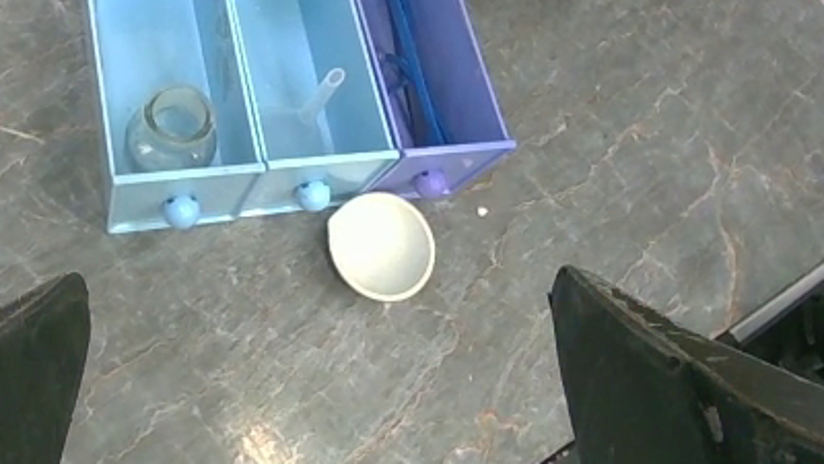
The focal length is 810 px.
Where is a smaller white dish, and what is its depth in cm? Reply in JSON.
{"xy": [380, 238], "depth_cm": 47.7}
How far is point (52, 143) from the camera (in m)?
0.447
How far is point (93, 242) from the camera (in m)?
0.435
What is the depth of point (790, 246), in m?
0.616
